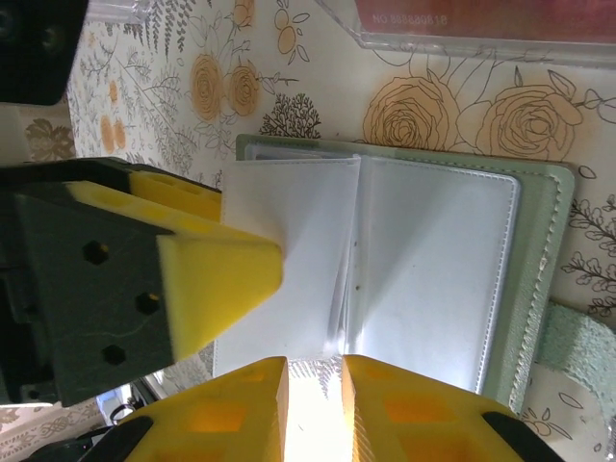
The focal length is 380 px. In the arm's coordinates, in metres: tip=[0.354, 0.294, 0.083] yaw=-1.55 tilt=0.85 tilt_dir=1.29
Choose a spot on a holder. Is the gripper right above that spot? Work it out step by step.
Holder: pixel (539, 289)
Where the gripper would land: (440, 303)
Error right in the picture ≈ 0.029 m
Error up in the picture ≈ 0.011 m
Picture right, in the arm's axes = (cos(yaw), sin(yaw)) = (cos(-1.55), sin(-1.55)) = (0.021, -1.000)
Picture up, in the arm's axes = (-sin(yaw), cos(yaw)) = (1.000, 0.021)
Move = error right × picture right + error up × picture up = 0.029 × (0.021, -1.000) + 0.011 × (1.000, 0.021) = (0.012, -0.029) m
Goal = tip + move = (0.354, 0.294) + (0.012, -0.029) = (0.366, 0.265) m
Length of the move = √(0.012² + (-0.029)²) = 0.031 m
Lined up (within 0.02 m)? 0.031 ≥ 0.02, so no
